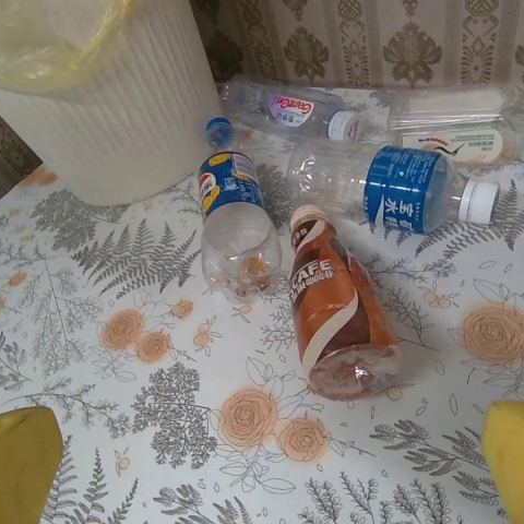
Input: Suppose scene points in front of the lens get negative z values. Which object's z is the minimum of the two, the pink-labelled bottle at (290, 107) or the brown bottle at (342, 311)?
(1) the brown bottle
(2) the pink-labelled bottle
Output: (2) the pink-labelled bottle
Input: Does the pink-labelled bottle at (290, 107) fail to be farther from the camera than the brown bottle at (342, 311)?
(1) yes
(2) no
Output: (2) no
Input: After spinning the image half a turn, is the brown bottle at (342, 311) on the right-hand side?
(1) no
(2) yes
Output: (1) no
